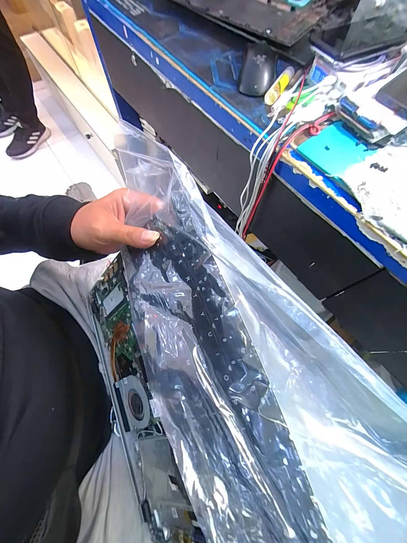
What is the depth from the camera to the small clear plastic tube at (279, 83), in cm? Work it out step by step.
Edges: (293, 68), (265, 104)
Real size across the line of sight ≈ 8.3 cm
Apparent size = √((293 − 265)² + (104 − 68)²) = 46 px
Focal length ≈ 220 px
Depth = focal length × real size ÷ apparent size = 220 × 8.3 ÷ 46 = 39.7 cm
